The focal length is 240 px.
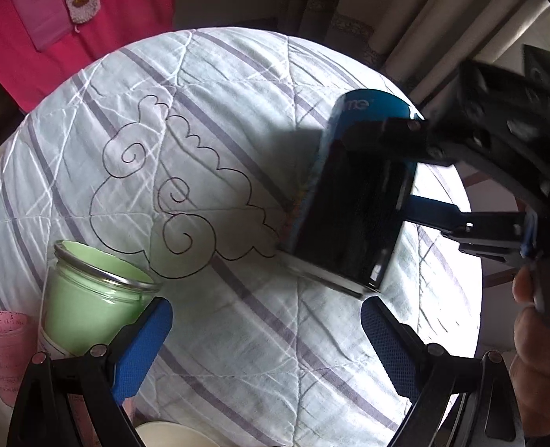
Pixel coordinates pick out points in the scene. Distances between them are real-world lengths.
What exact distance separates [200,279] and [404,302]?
14.7 cm

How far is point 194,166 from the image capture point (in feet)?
0.50

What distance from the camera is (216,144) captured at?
158mm

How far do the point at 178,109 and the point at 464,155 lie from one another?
0.604ft

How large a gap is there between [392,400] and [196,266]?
186 mm

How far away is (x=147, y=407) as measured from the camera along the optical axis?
11.4 centimetres

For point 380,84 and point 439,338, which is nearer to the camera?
point 439,338

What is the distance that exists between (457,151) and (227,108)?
15.2 centimetres

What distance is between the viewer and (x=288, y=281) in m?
0.15

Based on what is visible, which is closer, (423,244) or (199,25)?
(423,244)

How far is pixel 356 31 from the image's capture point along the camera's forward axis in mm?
635

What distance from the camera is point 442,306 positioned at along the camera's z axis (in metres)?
0.16

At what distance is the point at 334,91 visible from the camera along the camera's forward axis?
0.18 metres

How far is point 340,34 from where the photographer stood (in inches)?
26.99

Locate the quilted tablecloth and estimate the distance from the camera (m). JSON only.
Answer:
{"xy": [231, 101], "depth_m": 0.166}

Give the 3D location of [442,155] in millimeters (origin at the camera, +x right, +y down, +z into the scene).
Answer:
(79, -33, 92)

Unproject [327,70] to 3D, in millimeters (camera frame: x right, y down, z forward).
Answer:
(50, -140, 188)

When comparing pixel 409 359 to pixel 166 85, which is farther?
pixel 166 85
